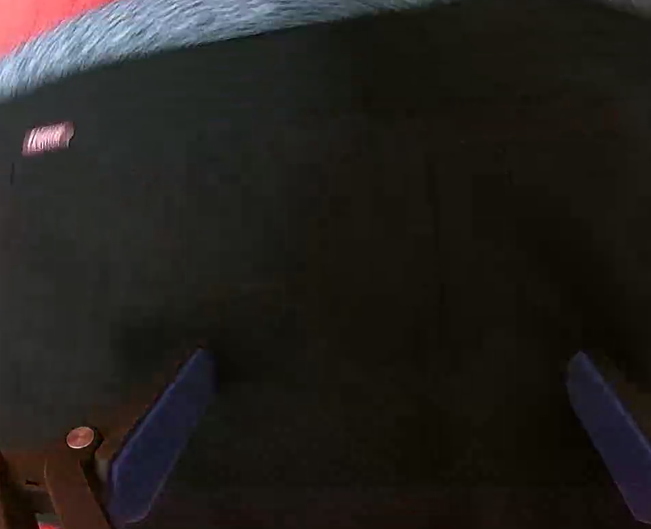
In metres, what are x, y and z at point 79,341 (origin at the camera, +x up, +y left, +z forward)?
(-0.026, 0.081, 0.120)

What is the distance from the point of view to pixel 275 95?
0.128 metres

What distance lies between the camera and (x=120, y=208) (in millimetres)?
126

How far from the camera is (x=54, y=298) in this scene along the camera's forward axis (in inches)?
4.82

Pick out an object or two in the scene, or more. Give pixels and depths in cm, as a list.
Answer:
- black pants (384, 251): 12.4 cm

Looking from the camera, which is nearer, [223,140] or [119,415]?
[119,415]

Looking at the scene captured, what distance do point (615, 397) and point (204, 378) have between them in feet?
0.362

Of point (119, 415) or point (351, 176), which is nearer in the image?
point (119, 415)

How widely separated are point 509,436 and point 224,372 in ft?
0.291

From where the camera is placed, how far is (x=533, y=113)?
0.118m

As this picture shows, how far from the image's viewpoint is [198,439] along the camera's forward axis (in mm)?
122

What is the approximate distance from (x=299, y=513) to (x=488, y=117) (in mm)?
139

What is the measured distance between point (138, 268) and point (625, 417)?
5.51 inches

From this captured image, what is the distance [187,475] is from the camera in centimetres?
12.1

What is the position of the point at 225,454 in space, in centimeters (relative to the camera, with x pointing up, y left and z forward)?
(-6.0, 3.3, 12.2)

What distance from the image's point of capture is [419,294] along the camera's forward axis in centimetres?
12.3

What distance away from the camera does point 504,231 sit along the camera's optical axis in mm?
119
